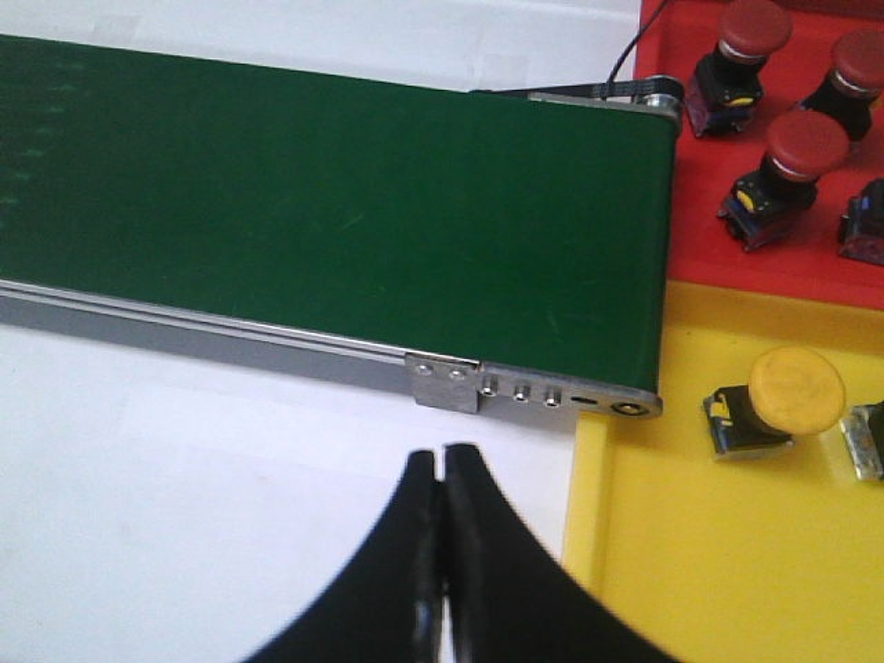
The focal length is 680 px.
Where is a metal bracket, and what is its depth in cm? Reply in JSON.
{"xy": [444, 380], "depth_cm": 32.0}
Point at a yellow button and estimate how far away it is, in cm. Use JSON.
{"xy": [796, 390], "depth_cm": 28.1}
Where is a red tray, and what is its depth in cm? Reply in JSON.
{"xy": [803, 265], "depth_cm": 38.5}
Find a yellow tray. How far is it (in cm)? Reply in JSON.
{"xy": [732, 560], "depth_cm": 32.5}
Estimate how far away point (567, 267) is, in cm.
31.7
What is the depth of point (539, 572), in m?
0.076
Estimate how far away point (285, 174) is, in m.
0.344
